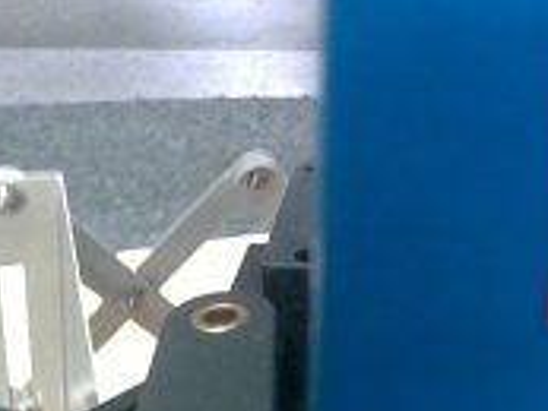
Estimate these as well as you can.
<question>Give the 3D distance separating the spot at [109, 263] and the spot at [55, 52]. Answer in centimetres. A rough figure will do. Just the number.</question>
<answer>149</answer>
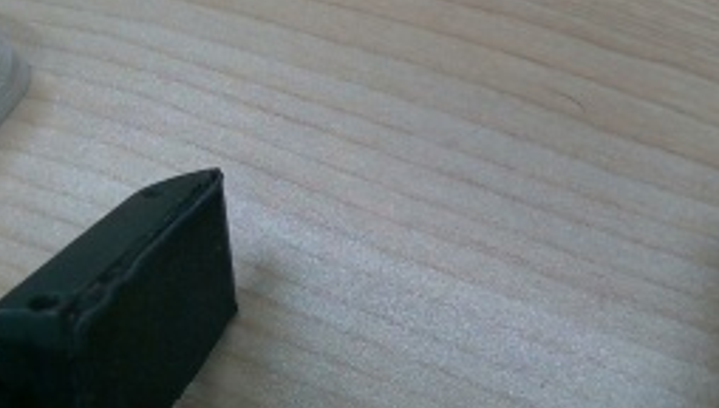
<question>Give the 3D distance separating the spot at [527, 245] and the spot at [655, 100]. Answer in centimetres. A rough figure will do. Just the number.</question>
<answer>4</answer>
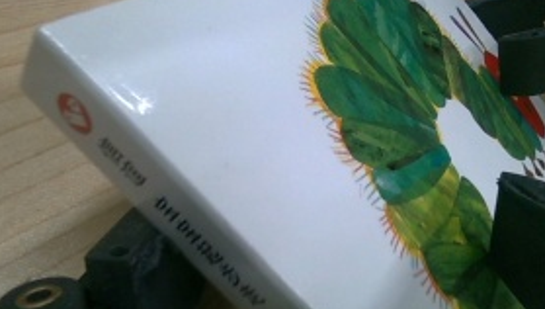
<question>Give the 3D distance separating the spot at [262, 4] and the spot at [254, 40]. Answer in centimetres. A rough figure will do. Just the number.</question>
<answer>1</answer>
